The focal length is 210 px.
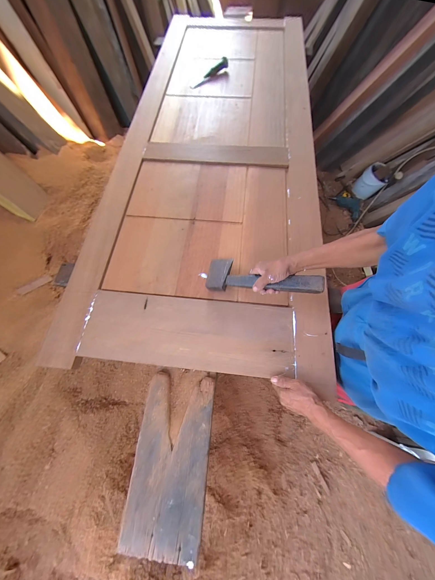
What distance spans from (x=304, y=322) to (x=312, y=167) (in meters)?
0.643

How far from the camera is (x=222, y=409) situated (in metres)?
1.036

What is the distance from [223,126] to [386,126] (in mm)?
1319

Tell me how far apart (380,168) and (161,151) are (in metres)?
1.679

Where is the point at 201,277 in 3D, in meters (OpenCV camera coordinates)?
(-0.050, -0.039, 0.665)

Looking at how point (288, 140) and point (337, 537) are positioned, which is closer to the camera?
point (288, 140)

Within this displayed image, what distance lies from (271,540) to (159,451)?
0.969 metres

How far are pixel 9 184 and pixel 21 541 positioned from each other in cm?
132.1

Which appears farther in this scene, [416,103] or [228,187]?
[416,103]

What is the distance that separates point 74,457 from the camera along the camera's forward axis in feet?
2.196

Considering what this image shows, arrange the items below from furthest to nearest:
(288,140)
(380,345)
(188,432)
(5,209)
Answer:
(288,140) > (5,209) > (188,432) > (380,345)

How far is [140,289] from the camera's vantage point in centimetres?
65.3

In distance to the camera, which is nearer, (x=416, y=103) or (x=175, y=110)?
(x=175, y=110)

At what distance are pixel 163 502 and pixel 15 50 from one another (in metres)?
1.538

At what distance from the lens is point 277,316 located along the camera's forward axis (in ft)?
1.981

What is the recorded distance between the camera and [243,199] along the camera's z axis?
30.60 inches

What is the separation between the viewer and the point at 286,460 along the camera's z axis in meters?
1.072

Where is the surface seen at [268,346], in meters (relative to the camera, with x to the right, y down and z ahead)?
(0.145, 0.158, 0.578)

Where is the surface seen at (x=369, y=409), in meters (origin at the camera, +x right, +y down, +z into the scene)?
(0.368, 0.288, 0.498)

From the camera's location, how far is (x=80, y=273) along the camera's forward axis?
0.684 m

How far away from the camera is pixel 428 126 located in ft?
4.523

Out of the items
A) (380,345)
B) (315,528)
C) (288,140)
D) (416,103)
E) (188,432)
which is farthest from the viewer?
(416,103)

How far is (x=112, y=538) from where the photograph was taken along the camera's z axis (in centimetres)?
71.6
